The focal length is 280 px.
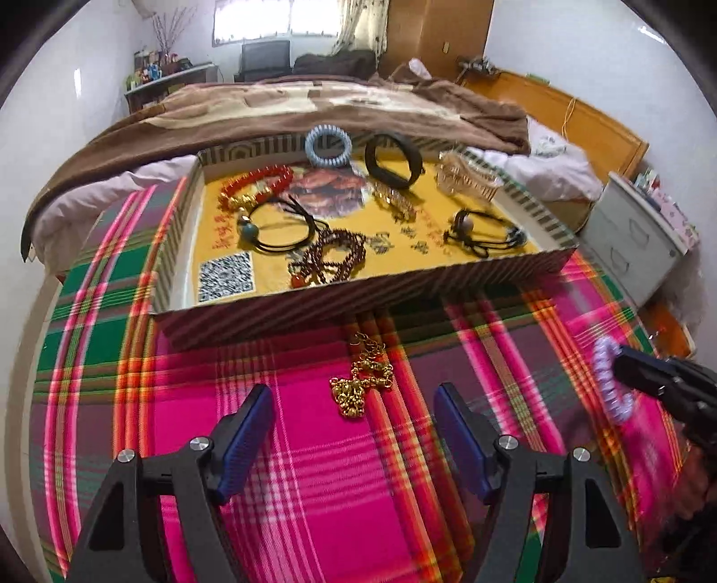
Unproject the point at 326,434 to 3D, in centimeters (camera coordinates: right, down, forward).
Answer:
(-1.3, 5.5, 11.7)

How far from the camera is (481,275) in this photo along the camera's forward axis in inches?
6.42

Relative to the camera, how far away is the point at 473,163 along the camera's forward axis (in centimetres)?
25.4

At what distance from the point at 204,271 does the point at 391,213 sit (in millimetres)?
155

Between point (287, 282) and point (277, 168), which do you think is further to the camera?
point (277, 168)

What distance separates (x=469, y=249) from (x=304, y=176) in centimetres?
17.3

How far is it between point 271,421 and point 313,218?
5.85 inches

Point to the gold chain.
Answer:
(363, 381)

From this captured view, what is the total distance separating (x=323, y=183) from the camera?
9.55 inches

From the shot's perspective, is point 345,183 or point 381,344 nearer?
point 381,344

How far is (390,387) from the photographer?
13.4cm

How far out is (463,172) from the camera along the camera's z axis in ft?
0.773

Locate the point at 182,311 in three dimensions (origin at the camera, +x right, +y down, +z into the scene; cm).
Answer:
(-7.9, -0.1, 10.7)

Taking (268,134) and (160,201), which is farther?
(268,134)

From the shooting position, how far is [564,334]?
0.168 m

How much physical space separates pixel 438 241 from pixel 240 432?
0.618 feet

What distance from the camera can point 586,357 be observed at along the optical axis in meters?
0.156

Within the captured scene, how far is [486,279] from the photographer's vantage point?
0.170m
